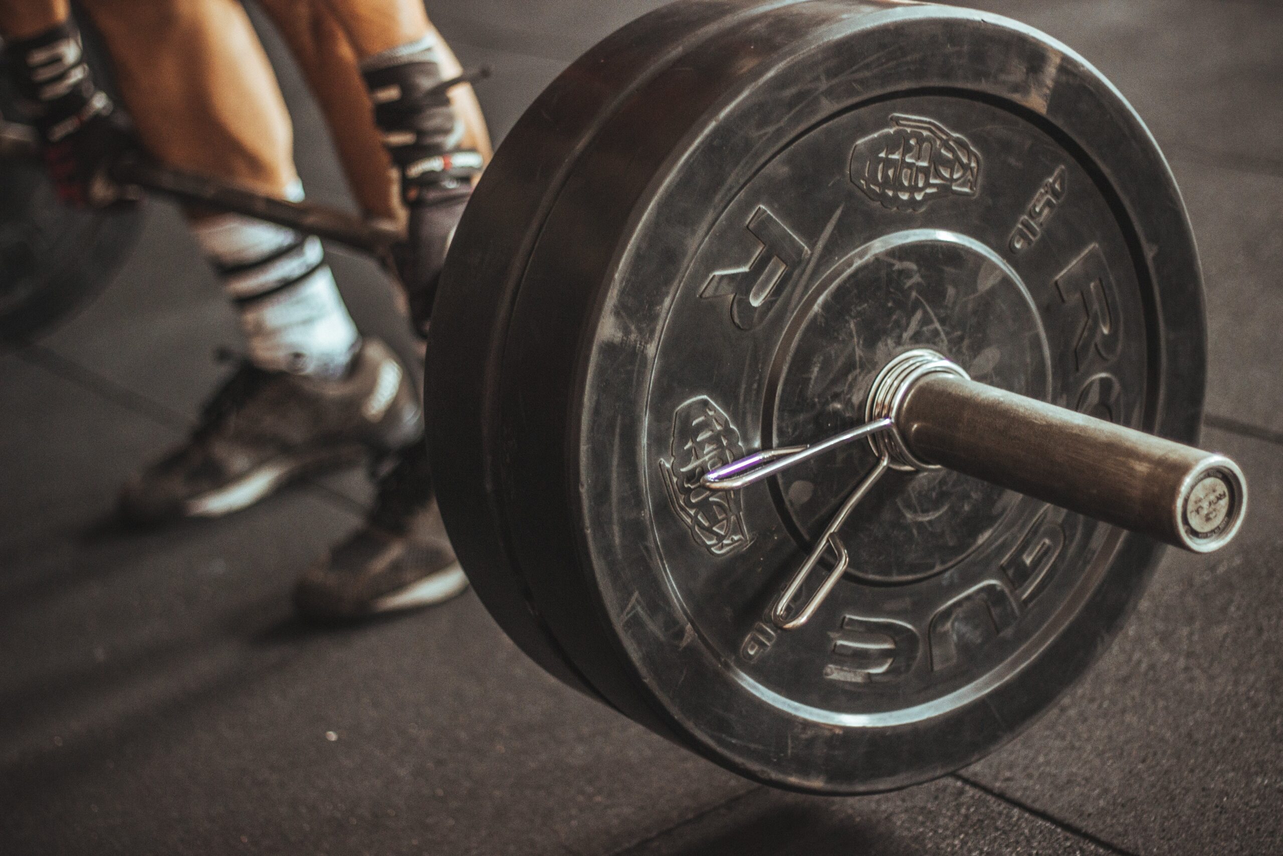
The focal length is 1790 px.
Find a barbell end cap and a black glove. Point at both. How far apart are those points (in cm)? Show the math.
Barbell end cap: at (1211, 505), depth ≈ 88.4 cm
Black glove: at (421, 163), depth ≈ 120.6 cm
Gap in the image plane ≈ 48.0 cm
Depth gap = 120.6 − 88.4 = 32.2 cm
Distance = √(gap in the image plane² + depth gap²) = √(48.0² + 32.2²) = 57.8 cm
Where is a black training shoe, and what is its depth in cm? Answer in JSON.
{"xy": [277, 437], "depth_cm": 163.3}
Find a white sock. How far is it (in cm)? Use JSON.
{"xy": [281, 295], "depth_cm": 158.4}
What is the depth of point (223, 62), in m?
1.53
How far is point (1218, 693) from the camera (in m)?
1.17
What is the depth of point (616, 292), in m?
0.90
